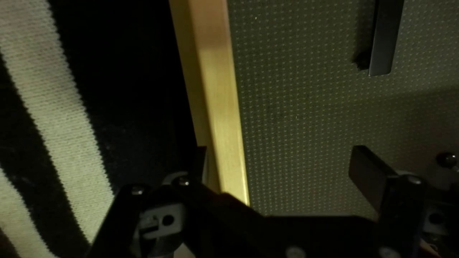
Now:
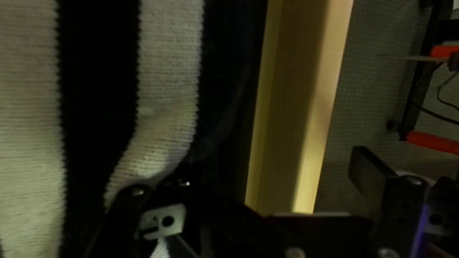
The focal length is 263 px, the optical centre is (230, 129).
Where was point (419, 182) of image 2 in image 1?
on the gripper
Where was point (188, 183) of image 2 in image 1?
on the gripper
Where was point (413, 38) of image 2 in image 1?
out of view
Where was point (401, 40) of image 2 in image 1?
out of view
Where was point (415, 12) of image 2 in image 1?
out of view
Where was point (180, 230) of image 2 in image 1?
moved
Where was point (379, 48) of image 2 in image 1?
out of view
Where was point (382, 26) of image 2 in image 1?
out of view
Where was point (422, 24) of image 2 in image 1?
out of view
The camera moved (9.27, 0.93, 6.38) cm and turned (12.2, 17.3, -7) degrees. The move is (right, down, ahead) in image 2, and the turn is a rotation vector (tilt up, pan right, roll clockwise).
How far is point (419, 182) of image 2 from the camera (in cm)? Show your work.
Match in image 1: it moves with the camera, so can't triangulate
Estimated depth ≈ 11.5 cm
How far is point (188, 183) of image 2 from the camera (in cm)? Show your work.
Match in image 1: it moves with the camera, so can't triangulate
Estimated depth ≈ 11.6 cm
